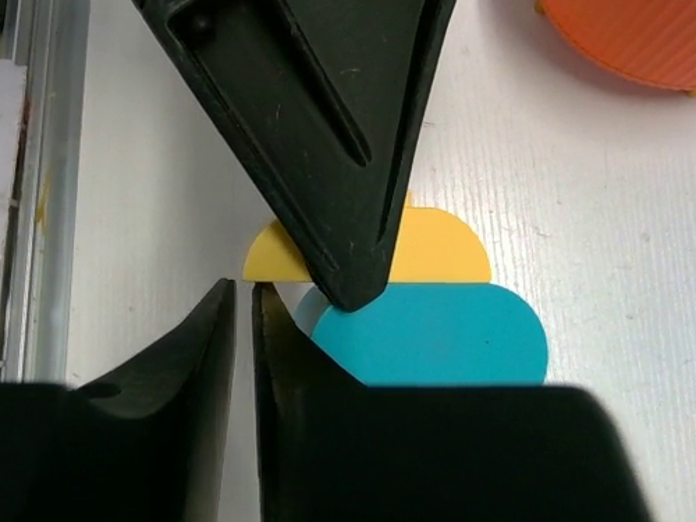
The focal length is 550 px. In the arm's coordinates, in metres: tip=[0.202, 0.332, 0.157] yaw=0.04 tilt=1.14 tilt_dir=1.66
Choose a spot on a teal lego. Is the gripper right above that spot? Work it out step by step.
Teal lego: pixel (435, 336)
Spot straight below the gripper: (287, 331)
Offset right in the picture ≈ 0.053 m
Offset up in the picture ≈ -0.011 m
Picture right, in the arm's axes = (cos(yaw), sin(yaw)) = (cos(0.04), sin(0.04)) = (0.999, 0.040)
Picture up, in the arm's axes = (-sin(yaw), cos(yaw)) = (-0.040, 0.999)
Move = offset right × picture right + offset up × picture up = 0.053 × (0.999, 0.040) + (-0.011) × (-0.040, 0.999) = (0.053, -0.009) m
New position = tip + move = (0.202, 0.332) + (0.053, -0.009) = (0.255, 0.323) m
Distance to move = √(0.053² + (-0.009)²) = 0.054 m
Lined up (within 0.02 m)? 0.054 ≥ 0.02, so no
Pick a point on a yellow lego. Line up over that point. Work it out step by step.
Yellow lego: pixel (441, 249)
Spot straight below the gripper: (287, 331)
Offset right in the picture ≈ 0.056 m
Offset up in the picture ≈ 0.014 m
Picture right, in the arm's axes = (cos(yaw), sin(yaw)) = (cos(0.04), sin(0.04)) = (0.999, 0.040)
Picture up, in the arm's axes = (-sin(yaw), cos(yaw)) = (-0.040, 0.999)
Move = offset right × picture right + offset up × picture up = 0.056 × (0.999, 0.040) + 0.014 × (-0.040, 0.999) = (0.055, 0.016) m
New position = tip + move = (0.202, 0.332) + (0.055, 0.016) = (0.257, 0.348) m
Distance to move = √(0.055² + 0.016²) = 0.057 m
Lined up before the move (within 0.02 m)? 0.057 ≥ 0.02, so no
